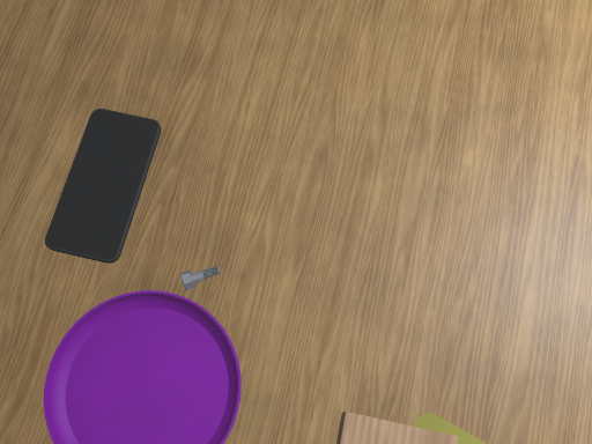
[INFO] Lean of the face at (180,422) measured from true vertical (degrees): 90
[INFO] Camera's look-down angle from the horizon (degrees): 72
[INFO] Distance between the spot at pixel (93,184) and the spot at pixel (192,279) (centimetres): 14
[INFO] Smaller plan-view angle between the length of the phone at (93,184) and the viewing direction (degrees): 13
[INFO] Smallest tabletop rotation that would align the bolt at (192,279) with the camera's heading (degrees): 70
